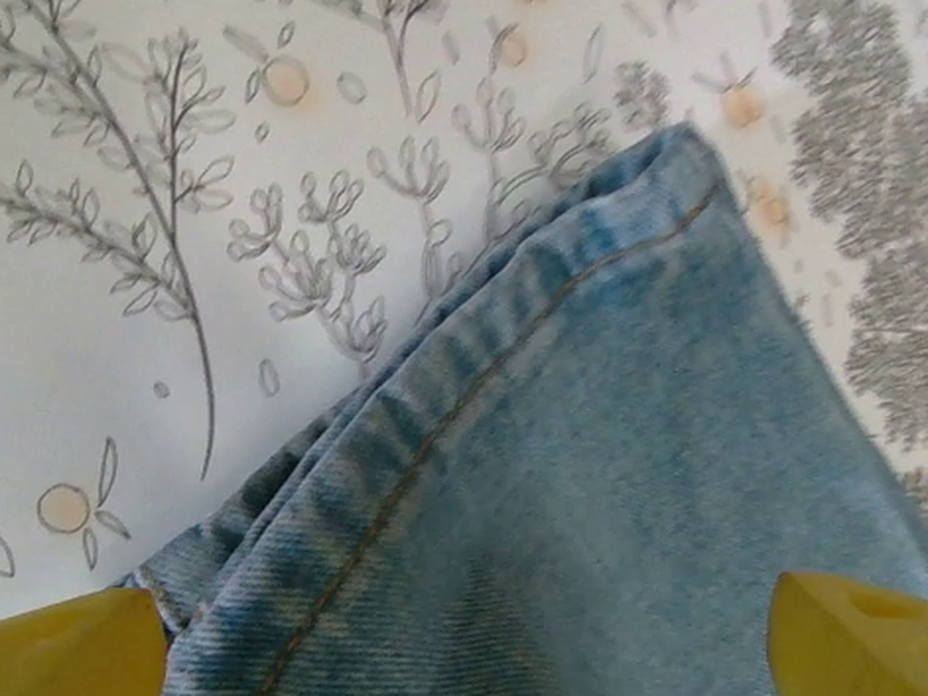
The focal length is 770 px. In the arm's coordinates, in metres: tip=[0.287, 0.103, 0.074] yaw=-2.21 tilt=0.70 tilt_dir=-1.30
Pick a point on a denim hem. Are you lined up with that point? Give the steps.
Denim hem: pixel (424, 411)
Where the gripper would land, going straight down: (361, 564)
Gap right in the image ~ 0.013 m
Gap up in the image ~ 0.025 m
Image right, in the arm's axes = (cos(yaw), sin(yaw)) = (cos(-2.21), sin(-2.21)) = (-0.597, -0.803)
Image up, in the arm's axes = (-sin(yaw), cos(yaw)) = (0.803, -0.597)
Move = gap right * image right + gap up * image up = 0.013 * (-0.597, -0.803) + 0.025 * (0.803, -0.597) = (0.012, -0.025) m
Target = tip + move = (0.287, 0.103) + (0.012, -0.025) = (0.299, 0.078) m
Length of the move = sqrt(0.012**2 + (-0.025)**2) = 0.028 m
Lined up (within 0.02 m)? 0.028 >= 0.02, so no
